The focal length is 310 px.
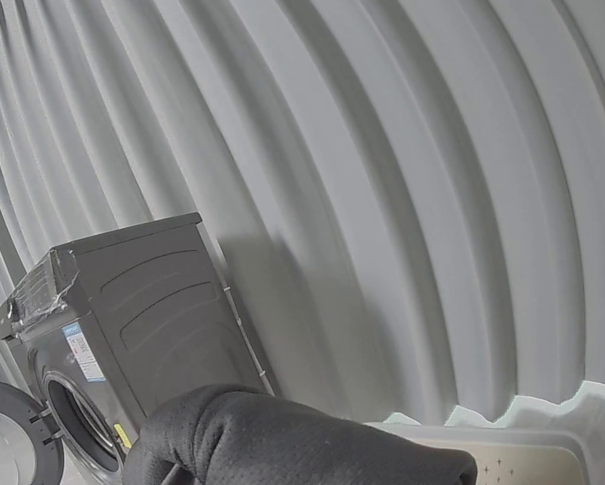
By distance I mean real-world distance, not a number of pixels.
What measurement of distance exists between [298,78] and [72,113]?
1061 mm

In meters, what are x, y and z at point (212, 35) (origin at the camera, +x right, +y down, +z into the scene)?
(-0.230, -0.623, 0.802)

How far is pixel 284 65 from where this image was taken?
31.39 inches

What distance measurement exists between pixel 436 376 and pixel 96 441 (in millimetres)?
1014

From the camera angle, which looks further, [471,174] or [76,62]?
[76,62]

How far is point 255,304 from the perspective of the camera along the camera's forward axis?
93.7 centimetres

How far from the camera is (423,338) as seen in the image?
814 millimetres

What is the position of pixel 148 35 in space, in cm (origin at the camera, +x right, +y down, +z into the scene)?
(-47.4, -73.4, 86.6)

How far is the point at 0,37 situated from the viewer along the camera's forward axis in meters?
1.101

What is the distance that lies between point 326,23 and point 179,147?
1.825 ft

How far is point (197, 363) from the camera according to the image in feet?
1.952

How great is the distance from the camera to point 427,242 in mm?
820

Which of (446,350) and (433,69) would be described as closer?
(433,69)

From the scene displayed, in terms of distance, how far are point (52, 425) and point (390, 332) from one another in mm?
1045

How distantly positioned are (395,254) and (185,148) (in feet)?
2.237

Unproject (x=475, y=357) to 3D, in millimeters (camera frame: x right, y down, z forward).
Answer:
(493, 298, 791)

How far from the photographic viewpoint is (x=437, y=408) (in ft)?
2.743

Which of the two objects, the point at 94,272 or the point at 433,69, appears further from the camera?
the point at 433,69

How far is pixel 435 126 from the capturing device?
2.300 ft

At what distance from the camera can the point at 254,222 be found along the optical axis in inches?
37.73

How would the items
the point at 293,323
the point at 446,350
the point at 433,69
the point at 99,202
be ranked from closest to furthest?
the point at 433,69, the point at 446,350, the point at 293,323, the point at 99,202

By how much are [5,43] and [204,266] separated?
6.373ft

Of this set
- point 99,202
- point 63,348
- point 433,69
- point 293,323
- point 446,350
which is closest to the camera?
point 63,348
